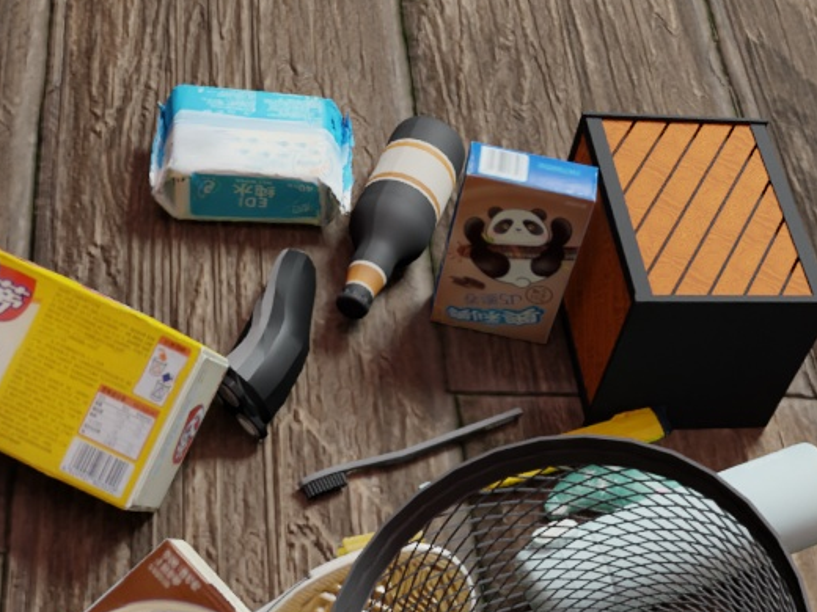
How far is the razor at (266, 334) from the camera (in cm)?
97.0
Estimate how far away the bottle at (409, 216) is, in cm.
104.3
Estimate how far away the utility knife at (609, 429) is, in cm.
96.8
